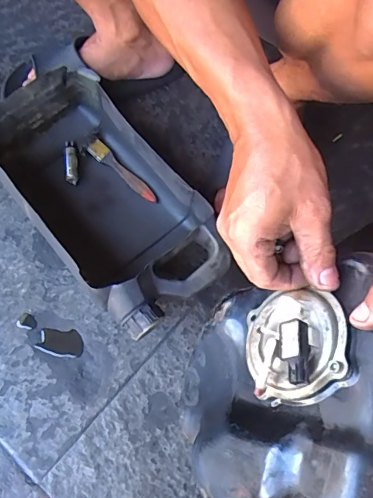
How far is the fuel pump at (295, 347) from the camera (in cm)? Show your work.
Edges: (301, 289), (301, 405)
Physical size ≈ 8.9 cm
Apparent size = 405 - 289 = 116 px
Focal length ≈ 430 px
Distance = focal length × physical size / apparent size = 430 × 8.9 / 116 = 33.0 cm
